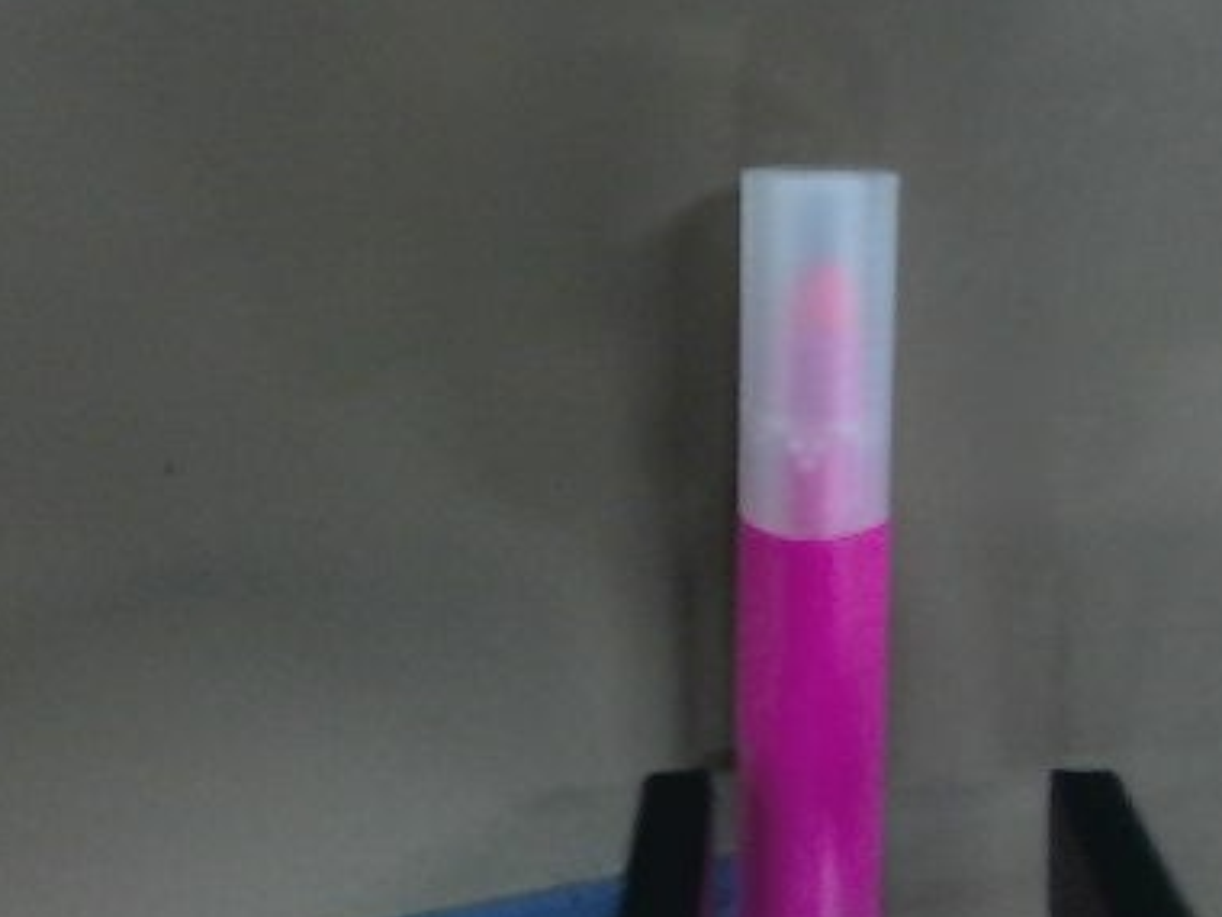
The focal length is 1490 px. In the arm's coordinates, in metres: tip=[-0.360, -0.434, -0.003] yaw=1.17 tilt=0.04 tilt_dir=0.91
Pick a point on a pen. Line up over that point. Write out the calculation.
Pen: at (815, 223)
Spot straight below the gripper: (880, 859)
Gap right in the image ≈ -0.006 m
Gap up in the image ≈ 0.069 m
Image right, in the arm's axes = (cos(yaw), sin(yaw)) = (cos(1.17), sin(1.17)) = (0.390, 0.921)
Image up, in the arm's axes = (-sin(yaw), cos(yaw)) = (-0.921, 0.390)
Move = gap right * image right + gap up * image up = -0.006 * (0.390, 0.921) + 0.069 * (-0.921, 0.390) = (-0.066, 0.021) m
Target = tip + move = (-0.360, -0.434) + (-0.066, 0.021) = (-0.426, -0.413) m
Distance to move = sqrt((-0.066)^2 + 0.021^2) = 0.069 m
Already lined up (within 0.02 m)? 0.069 >= 0.02, so no
